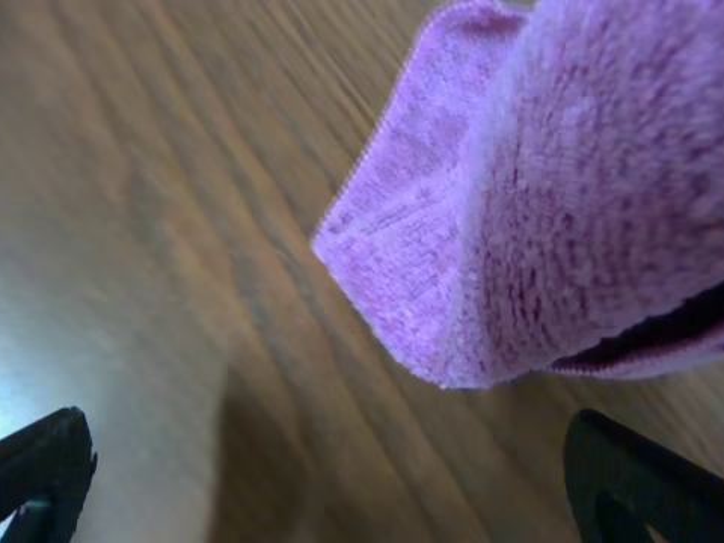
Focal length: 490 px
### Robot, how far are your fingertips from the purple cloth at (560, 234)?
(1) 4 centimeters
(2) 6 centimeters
2

